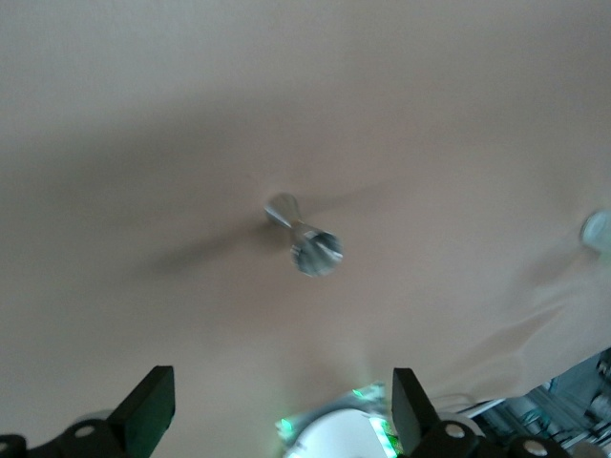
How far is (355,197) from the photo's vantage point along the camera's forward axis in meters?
0.476

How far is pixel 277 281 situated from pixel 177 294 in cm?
12.6

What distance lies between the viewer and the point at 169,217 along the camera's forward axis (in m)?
0.400

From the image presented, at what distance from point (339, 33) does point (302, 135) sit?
111 mm

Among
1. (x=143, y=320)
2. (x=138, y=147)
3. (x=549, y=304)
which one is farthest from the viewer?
(x=549, y=304)

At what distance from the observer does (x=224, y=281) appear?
46.0 centimetres

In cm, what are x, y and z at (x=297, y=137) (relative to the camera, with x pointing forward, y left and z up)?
(41.4, 1.3, 10.7)

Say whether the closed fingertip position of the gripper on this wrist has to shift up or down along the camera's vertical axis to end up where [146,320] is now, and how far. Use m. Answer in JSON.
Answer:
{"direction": "down", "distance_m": 0.042}

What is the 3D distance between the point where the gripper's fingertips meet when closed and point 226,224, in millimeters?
286

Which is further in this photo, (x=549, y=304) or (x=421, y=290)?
(x=549, y=304)

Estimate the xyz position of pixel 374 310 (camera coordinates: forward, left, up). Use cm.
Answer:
(57.9, -10.3, -12.1)

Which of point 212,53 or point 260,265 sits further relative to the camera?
point 260,265

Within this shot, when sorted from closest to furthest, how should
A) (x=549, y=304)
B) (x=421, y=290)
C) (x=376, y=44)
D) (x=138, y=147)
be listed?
1. (x=138, y=147)
2. (x=376, y=44)
3. (x=421, y=290)
4. (x=549, y=304)

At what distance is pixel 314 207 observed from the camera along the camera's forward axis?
0.461 m

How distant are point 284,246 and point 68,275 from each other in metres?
0.240

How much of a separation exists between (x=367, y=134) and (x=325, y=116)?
0.060m

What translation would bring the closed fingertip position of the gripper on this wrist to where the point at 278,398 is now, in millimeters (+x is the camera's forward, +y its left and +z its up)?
(421, 38, -200)

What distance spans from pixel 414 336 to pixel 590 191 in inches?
15.79

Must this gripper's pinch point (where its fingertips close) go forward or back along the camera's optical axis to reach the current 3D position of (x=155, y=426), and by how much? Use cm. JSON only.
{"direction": "back", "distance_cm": 3.2}

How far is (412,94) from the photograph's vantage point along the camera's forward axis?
0.442 meters

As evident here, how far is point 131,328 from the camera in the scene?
17.31 inches

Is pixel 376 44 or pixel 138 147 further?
pixel 376 44

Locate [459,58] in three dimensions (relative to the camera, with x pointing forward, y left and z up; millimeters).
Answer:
(443, -182, 211)

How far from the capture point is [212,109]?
36.8cm

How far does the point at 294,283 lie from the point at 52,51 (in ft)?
1.155

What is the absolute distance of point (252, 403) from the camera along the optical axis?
1.866 feet

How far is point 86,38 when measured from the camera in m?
0.309
